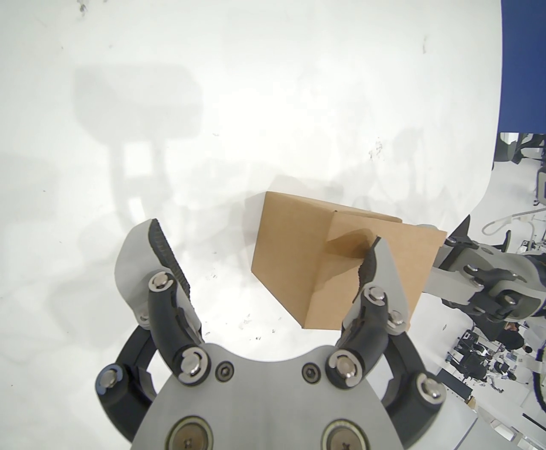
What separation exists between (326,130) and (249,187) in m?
0.095

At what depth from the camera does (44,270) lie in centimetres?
12.0

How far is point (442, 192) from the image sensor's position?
13.69 inches

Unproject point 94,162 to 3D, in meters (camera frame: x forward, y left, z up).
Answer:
(0.117, 0.103, 0.041)

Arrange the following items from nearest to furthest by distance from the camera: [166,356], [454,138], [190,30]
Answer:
[166,356] < [190,30] < [454,138]

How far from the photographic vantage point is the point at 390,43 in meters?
0.193

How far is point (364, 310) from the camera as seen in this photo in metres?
0.081

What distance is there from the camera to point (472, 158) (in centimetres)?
37.0

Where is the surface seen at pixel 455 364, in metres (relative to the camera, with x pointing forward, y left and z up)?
(4.463, -4.554, -3.205)

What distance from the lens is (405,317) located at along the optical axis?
0.081 meters

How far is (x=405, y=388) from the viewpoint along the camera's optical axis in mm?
63

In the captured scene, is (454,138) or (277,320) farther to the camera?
(454,138)

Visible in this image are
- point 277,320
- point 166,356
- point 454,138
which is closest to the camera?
point 166,356

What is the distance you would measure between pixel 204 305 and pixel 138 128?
0.492 feet

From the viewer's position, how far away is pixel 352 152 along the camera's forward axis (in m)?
0.216

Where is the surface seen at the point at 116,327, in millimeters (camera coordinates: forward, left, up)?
(154, 118, -76)

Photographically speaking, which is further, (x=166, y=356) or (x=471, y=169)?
(x=471, y=169)

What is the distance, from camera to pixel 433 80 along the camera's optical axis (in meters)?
0.244

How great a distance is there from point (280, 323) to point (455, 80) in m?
0.420

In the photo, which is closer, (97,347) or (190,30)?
(190,30)

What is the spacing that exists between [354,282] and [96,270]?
0.174 meters

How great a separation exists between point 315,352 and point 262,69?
0.590ft

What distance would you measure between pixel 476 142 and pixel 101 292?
602 mm
